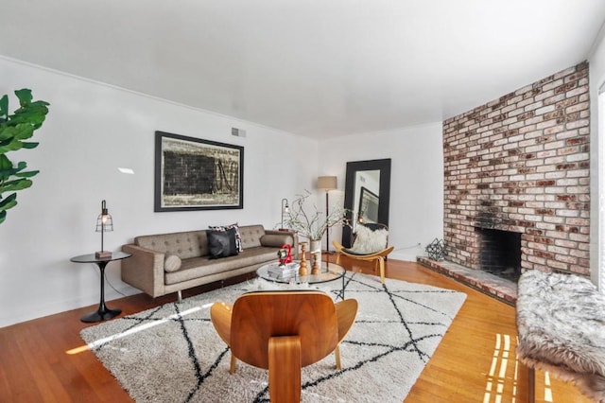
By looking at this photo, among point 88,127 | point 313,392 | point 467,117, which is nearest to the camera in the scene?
point 313,392

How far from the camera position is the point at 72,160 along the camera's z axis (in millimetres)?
3127

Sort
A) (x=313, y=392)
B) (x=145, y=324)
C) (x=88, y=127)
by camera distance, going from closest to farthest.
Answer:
(x=313, y=392), (x=145, y=324), (x=88, y=127)

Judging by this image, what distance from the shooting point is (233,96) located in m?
3.75

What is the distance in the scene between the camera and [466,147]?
14.7ft

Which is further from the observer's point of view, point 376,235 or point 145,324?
point 376,235

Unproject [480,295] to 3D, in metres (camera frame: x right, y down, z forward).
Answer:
(2.15, 1.13, 3.53)

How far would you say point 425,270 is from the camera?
187 inches

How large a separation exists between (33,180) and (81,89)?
3.53 feet

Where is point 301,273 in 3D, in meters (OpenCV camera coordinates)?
(-0.01, 0.70, 2.82)

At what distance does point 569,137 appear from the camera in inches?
115

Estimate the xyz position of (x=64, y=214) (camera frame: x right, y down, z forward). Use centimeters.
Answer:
(-250, 13, 308)

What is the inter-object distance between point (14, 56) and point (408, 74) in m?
3.80

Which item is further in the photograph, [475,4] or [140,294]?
[140,294]

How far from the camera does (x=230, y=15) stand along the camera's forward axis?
2090mm

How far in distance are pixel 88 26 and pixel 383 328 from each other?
3449mm

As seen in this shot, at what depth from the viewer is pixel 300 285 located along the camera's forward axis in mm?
2482

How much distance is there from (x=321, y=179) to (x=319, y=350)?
4.64 meters

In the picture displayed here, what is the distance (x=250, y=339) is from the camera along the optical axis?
146 centimetres

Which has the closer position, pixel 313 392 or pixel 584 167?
pixel 313 392

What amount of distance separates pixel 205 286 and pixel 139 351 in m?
1.68

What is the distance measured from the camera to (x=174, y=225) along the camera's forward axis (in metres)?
4.05

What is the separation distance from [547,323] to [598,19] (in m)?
2.25
